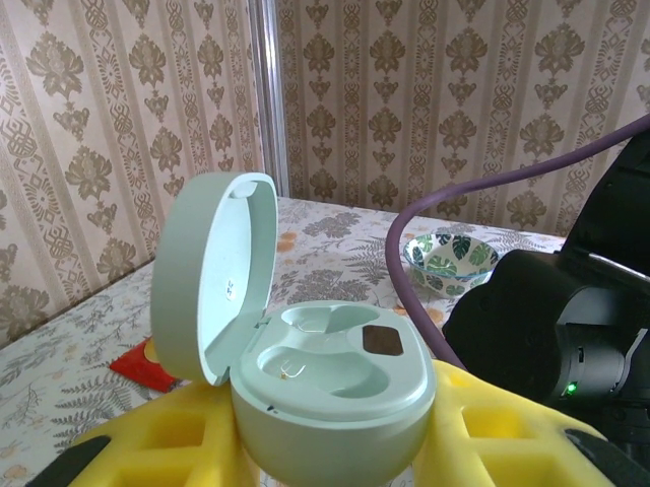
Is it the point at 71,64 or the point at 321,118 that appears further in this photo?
the point at 321,118

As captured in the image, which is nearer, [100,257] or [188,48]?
[100,257]

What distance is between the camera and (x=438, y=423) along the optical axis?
7.0cm

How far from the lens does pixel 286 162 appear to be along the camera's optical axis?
0.920m

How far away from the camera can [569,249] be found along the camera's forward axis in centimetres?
22.6

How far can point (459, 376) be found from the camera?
0.082 m

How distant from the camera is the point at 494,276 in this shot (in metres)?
0.178

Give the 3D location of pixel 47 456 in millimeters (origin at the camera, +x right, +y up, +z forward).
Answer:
(-240, -181, 334)

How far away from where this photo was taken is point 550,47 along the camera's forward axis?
0.619 meters

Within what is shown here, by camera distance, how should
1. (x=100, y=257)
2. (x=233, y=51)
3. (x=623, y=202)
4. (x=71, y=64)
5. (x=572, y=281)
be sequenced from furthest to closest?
(x=233, y=51) → (x=100, y=257) → (x=71, y=64) → (x=623, y=202) → (x=572, y=281)

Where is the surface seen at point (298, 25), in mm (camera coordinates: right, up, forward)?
(-60, 432, 778)

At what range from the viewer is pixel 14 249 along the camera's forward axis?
0.470 meters

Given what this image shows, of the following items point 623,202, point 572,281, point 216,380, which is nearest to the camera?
point 216,380

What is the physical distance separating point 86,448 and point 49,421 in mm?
398

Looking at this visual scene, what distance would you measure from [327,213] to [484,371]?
63.9cm

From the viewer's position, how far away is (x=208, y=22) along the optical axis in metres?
0.686

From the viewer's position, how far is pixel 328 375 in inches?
3.08

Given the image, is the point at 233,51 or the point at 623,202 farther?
the point at 233,51

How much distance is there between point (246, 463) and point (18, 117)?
542 mm

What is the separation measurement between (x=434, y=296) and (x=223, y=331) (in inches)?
17.97

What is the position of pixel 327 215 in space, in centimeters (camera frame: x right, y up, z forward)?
(-0.2, 5.7, 79.3)

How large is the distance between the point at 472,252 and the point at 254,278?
484mm

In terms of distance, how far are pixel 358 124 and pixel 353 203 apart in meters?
0.174
